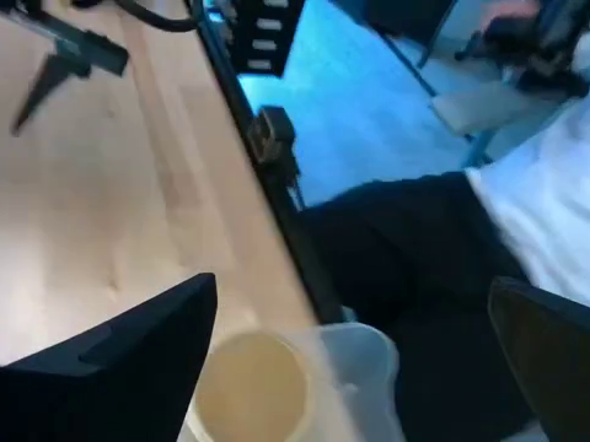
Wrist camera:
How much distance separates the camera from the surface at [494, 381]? I'd say 495 mm.
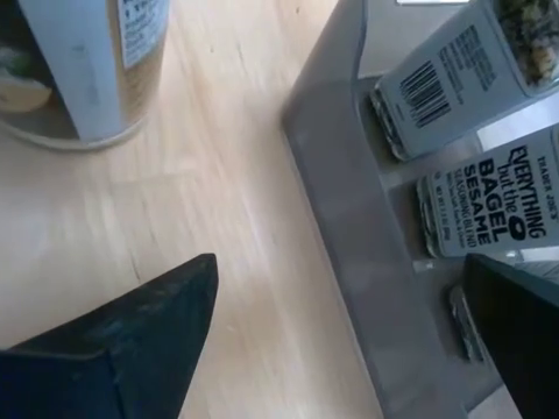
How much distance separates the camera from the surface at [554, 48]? I'd say 111 mm.
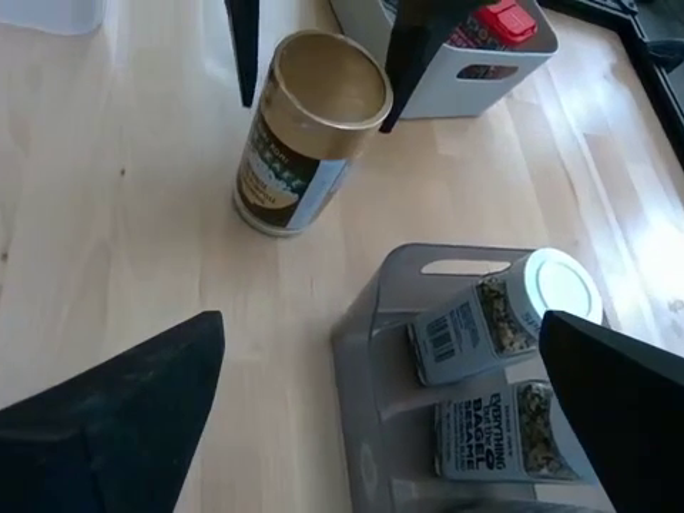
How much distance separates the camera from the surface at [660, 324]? I'd say 397 mm.
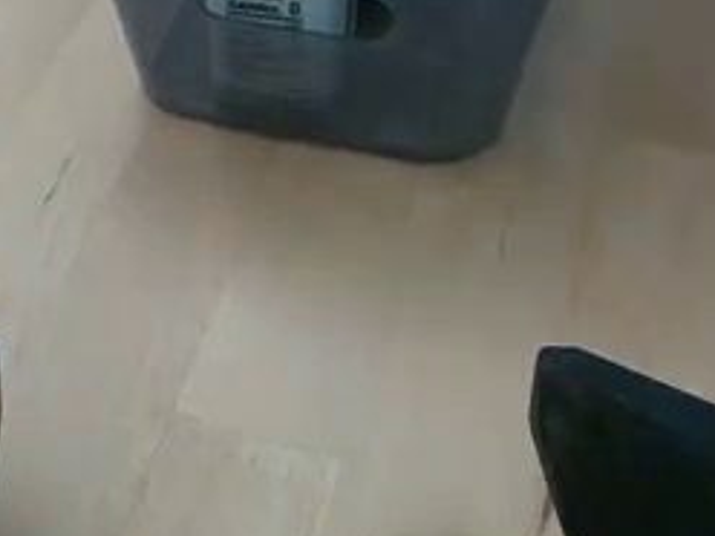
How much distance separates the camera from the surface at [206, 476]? I'd say 242 mm.
